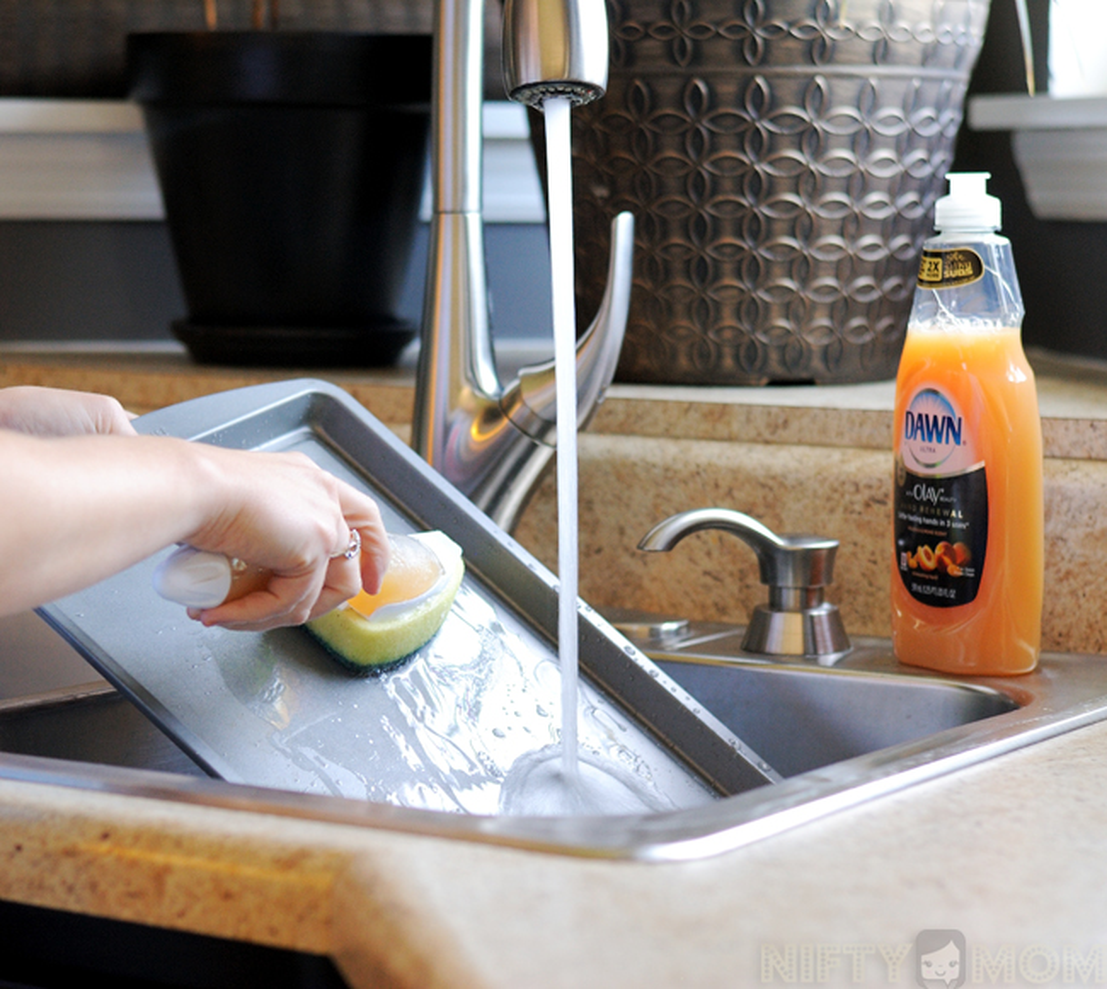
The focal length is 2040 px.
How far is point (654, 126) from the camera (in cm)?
116.1
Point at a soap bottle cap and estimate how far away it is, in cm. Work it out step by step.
Location: (968, 203)
Opposite edges: (934, 223), (990, 177)
Apparent span = sqrt((990 - 934)^2 + (223 - 177)^2) = 72 px
Real span: about 3.4 cm
Distance = focal length * real span / apparent span = 2040 * 3.4 / 72 = 96.3 cm
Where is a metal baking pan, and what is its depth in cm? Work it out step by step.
Location: (412, 702)
Opposite edges: (50, 605), (770, 773)
Apparent span = sqrt((770 - 50)^2 + (773 - 605)^2) = 739 px
Real span: about 32.8 cm
Distance = focal length * real span / apparent span = 2040 * 32.8 / 739 = 90.5 cm
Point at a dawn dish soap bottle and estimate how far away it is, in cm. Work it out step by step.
Location: (968, 457)
Opposite edges: (964, 174), (968, 671)
Apparent span = sqrt((968 - 964)^2 + (671 - 174)^2) = 497 px
Real span: about 23.3 cm
Distance = focal length * real span / apparent span = 2040 * 23.3 / 497 = 95.6 cm
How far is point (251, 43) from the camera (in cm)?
128.4
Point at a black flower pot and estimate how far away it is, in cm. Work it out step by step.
Location: (288, 186)
Opposite edges: (264, 33), (315, 363)
Apparent span = sqrt((315 - 264)^2 + (363 - 33)^2) = 334 px
Real span: about 22.3 cm
Distance = focal length * real span / apparent span = 2040 * 22.3 / 334 = 136.2 cm
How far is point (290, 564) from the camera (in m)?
0.795
